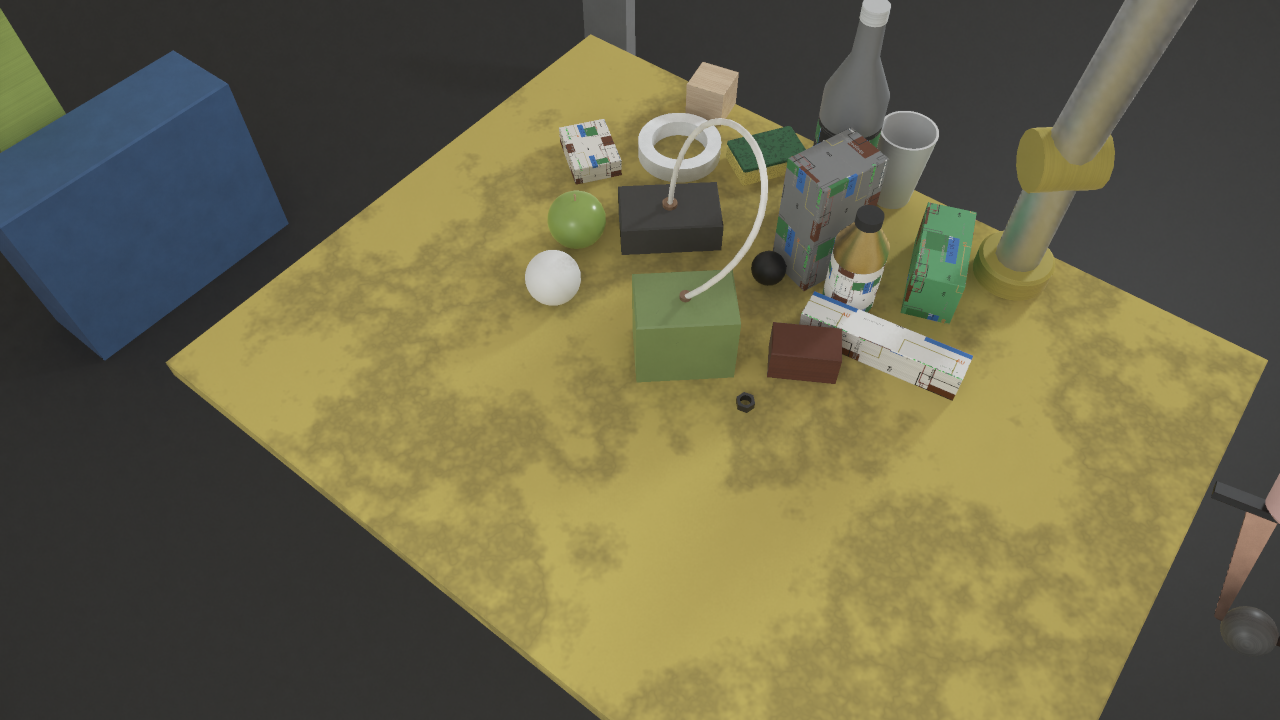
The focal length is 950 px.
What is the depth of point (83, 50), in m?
2.720
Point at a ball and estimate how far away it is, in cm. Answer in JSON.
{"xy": [552, 277], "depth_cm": 110.9}
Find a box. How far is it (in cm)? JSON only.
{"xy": [890, 346], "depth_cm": 107.0}
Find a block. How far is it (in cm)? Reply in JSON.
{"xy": [804, 353], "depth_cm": 105.9}
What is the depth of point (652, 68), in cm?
142.4
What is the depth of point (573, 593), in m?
0.947
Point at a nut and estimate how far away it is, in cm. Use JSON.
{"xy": [743, 406], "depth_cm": 106.2}
